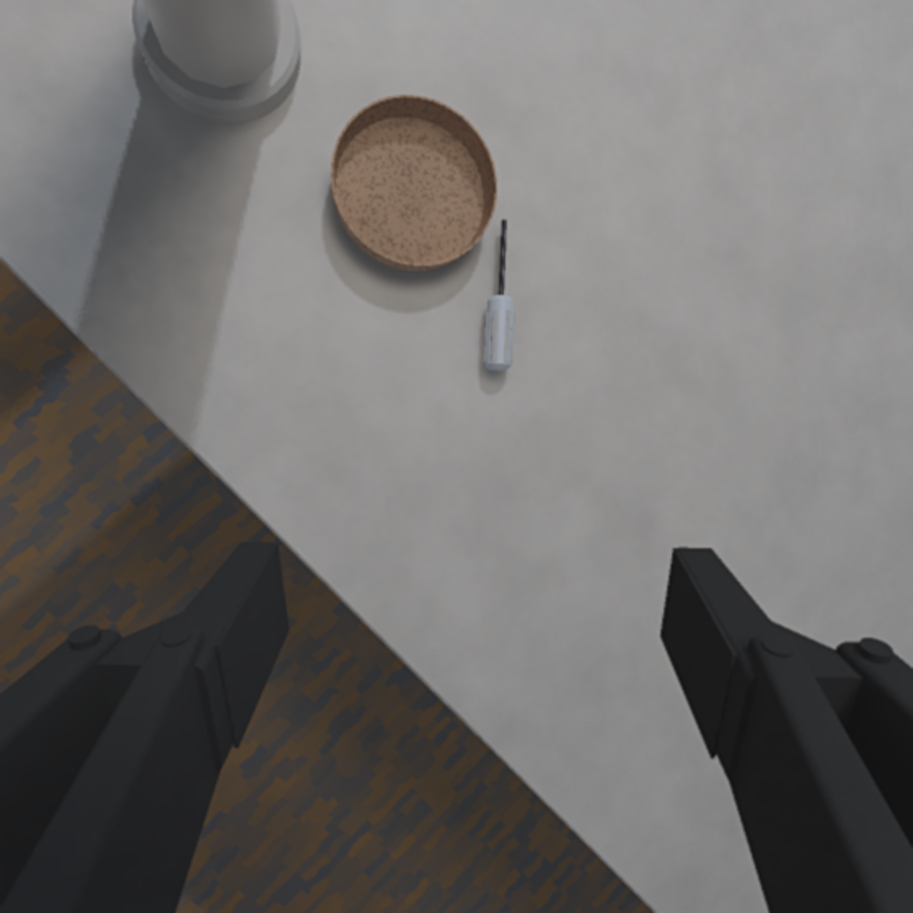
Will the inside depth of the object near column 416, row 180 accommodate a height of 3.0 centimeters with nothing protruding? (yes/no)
no
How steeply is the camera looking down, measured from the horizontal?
77°
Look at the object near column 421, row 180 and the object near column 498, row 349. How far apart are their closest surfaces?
1.0 centimeters
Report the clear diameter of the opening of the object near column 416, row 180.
9.8 centimeters
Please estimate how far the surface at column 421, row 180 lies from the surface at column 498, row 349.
11.7 centimeters
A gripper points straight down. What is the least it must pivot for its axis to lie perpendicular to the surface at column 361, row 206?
0°
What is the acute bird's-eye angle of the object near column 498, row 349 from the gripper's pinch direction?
88°
